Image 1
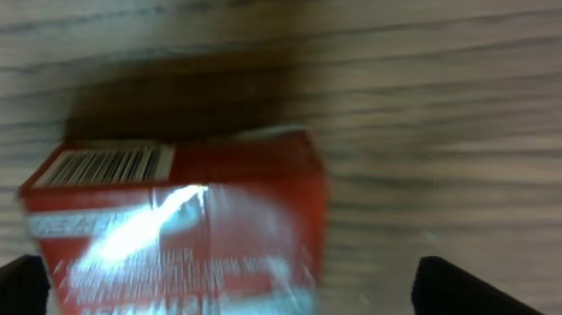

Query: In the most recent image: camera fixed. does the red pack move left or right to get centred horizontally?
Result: Right
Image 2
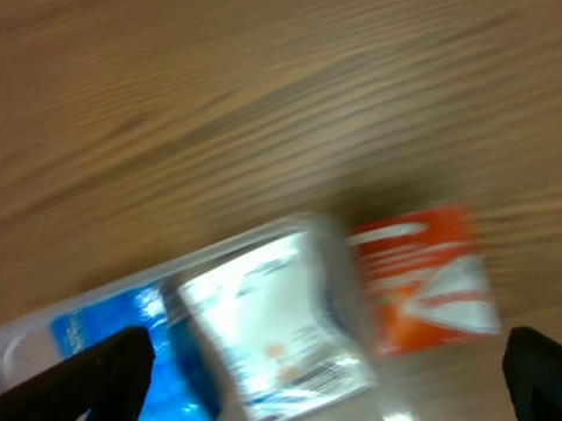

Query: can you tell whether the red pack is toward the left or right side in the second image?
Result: Right
